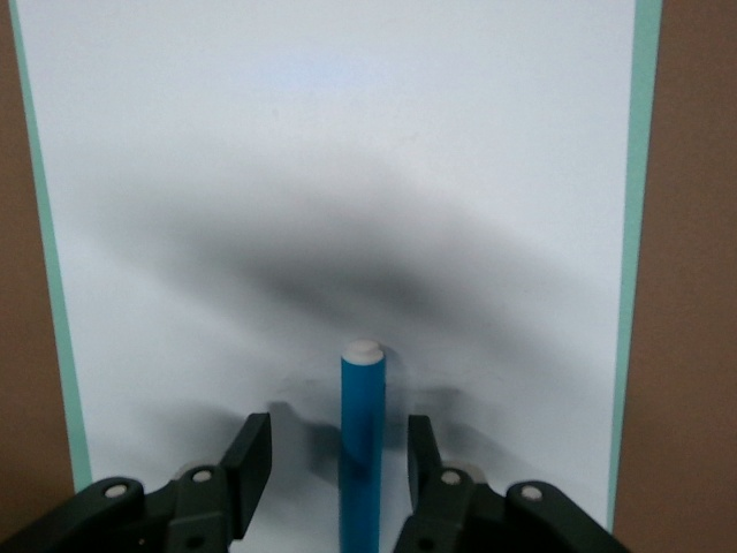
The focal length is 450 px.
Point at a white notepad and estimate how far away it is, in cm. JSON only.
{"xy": [344, 172], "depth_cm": 15.9}
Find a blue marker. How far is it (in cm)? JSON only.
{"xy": [361, 448], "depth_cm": 16.1}
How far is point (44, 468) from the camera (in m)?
0.183
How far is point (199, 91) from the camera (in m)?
0.156
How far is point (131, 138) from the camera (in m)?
0.159
